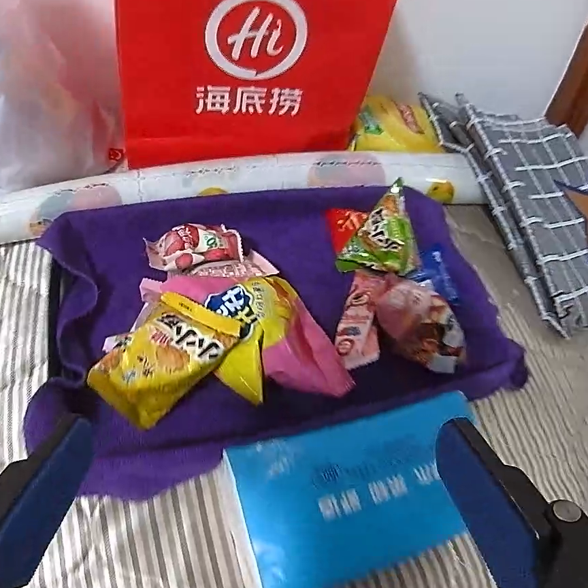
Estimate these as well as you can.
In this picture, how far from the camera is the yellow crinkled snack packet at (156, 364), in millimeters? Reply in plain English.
The yellow crinkled snack packet at (156, 364) is at a depth of 218 millimeters.
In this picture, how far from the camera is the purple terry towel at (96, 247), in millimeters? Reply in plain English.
The purple terry towel at (96, 247) is at a depth of 323 millimeters.
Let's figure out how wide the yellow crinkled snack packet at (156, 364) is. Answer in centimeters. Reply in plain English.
The real-world width of the yellow crinkled snack packet at (156, 364) is close to 4.5 centimeters.
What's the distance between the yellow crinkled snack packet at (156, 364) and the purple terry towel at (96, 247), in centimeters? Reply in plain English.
A straight line from the yellow crinkled snack packet at (156, 364) to the purple terry towel at (96, 247) would be 15.3 centimeters long.
